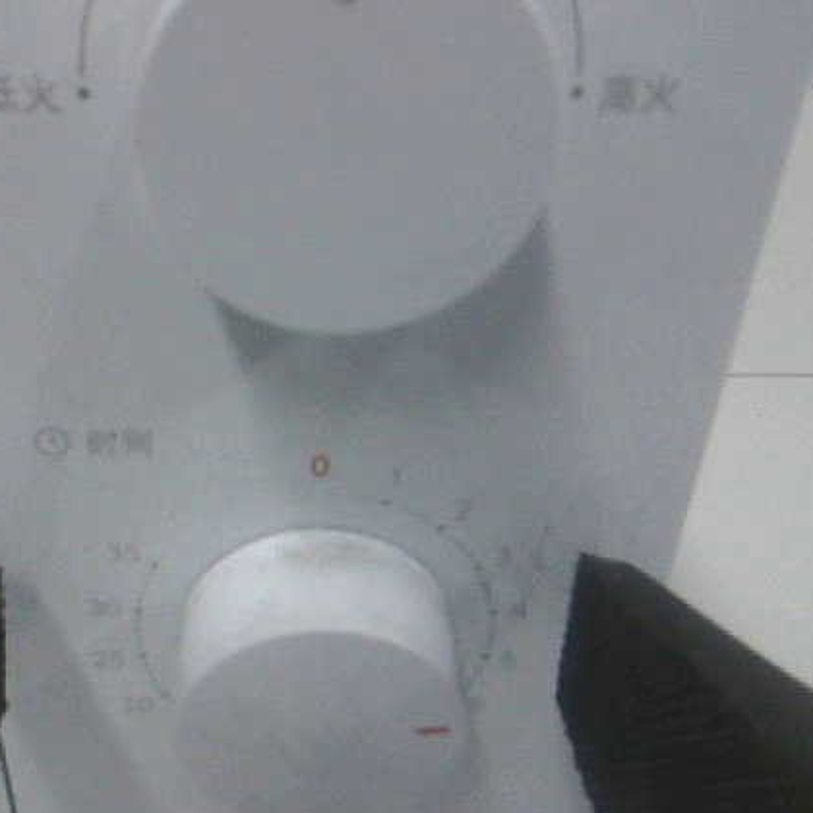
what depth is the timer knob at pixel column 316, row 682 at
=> I'd say 11.4 centimetres.
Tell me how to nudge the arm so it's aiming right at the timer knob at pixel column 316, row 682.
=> It needs 0.3 centimetres right and 0.2 centimetres down.
